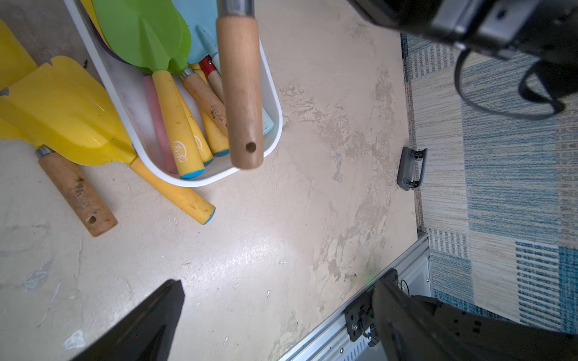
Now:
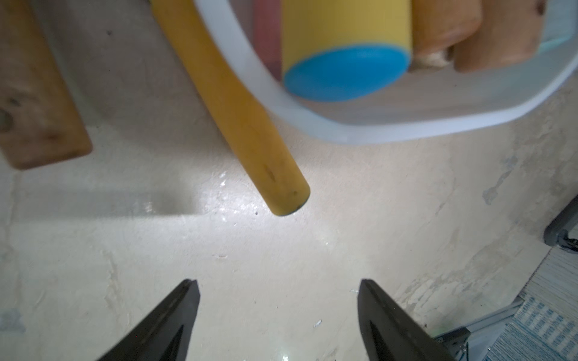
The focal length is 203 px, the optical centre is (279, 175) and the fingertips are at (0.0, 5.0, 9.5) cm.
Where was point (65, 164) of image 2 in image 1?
[110, 231]
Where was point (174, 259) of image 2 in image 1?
[161, 272]
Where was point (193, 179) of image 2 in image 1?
[161, 225]
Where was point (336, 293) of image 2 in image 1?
[270, 267]
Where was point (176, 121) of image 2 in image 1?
[146, 202]
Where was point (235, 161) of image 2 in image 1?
[179, 210]
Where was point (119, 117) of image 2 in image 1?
[122, 209]
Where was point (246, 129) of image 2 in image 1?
[176, 193]
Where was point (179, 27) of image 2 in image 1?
[141, 168]
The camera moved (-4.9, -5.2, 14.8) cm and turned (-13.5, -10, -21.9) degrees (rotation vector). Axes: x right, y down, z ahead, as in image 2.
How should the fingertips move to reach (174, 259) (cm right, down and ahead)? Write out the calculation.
In image 1: (161, 272)
Lens distortion: small
Without the rotation = (161, 272) rotated by (13.5, 10, 21.9) degrees = (194, 177)
Disparity in y = 177 - 259 = -82 px
Pixels from centre = 177 - 175 = 2 px
Depth = (focal length · move down - pixels from centre · move ahead) / disparity = (203 · (-5.2) - 2 · 14.8) / (-82) = (-1055.6 - 29.6) / (-82) = -1085.2 / (-82) = 13.2 cm
Right of the camera ≈ -6.8 cm
Down from the camera ≈ 5.2 cm
From the fingertips = (right, down, depth) - fingertips = (-6.8, 5.2, 13.2) - (0.0, 5.0, 9.5) = (-6.8, 0.2, 3.7) cm
If I closed now, would that point be between the fingertips? no
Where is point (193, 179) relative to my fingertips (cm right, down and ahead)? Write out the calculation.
In image 1: (161, 225)
Lens distortion: small, but non-square pixels can throw off triangulation
Depth by eye ≈ 11.1 cm
Right of the camera = (x - centre x) · depth / focal length = (193 - 279) · 11.1 / 203 = -4.7 cm
Down from the camera = (y - centre y) · depth / focal length = (179 - 175) · 11.1 / 203 = 0.2 cm
From the fingertips = (right, down, depth) - fingertips = (-4.7, 0.2, 11.1) - (0.0, 5.0, 9.5) = (-4.7, -4.8, 1.6) cm
If I closed now, would that point be between the fingertips? no
